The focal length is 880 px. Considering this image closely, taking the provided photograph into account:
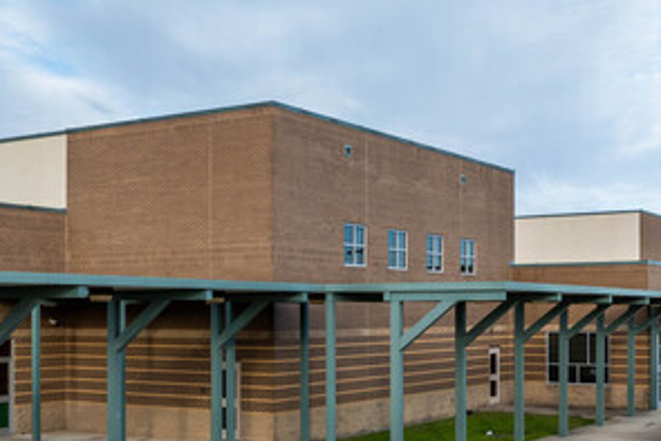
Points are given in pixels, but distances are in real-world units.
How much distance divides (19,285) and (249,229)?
8.39 meters

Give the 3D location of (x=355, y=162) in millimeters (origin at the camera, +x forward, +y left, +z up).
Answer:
(24192, -695, 1553)

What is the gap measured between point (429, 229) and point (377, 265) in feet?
10.2

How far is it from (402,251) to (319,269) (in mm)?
4319

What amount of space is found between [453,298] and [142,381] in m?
9.88

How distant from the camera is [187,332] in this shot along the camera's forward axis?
21.9m

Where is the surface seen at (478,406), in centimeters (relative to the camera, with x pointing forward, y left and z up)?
(2967, -511, -643)

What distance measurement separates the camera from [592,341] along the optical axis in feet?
102

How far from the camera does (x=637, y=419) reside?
84.4ft

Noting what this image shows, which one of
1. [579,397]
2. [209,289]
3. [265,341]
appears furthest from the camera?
[579,397]

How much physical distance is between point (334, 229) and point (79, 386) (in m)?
8.17

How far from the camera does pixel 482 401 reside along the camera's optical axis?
1177 inches

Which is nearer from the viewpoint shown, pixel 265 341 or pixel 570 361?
pixel 265 341

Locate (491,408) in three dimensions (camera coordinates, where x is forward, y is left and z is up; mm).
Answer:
(30155, -5676, -6615)

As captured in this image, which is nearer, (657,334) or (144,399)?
(144,399)

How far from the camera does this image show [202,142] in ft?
73.8

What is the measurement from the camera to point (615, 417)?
26.5 m

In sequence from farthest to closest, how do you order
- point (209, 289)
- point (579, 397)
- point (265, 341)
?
point (579, 397) → point (265, 341) → point (209, 289)

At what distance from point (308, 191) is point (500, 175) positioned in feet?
36.9

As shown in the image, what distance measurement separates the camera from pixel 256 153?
21.5 m

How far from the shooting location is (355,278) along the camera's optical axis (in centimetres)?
2418

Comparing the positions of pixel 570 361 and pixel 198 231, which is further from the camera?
pixel 570 361

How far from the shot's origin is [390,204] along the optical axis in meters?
25.6
